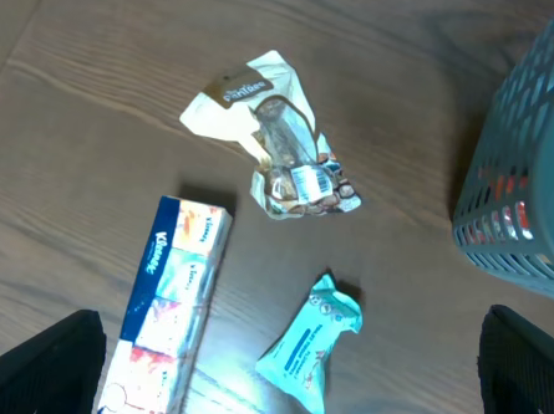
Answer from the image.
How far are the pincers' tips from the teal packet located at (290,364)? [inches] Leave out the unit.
13.8
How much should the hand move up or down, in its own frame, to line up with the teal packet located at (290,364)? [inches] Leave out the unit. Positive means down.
10.6
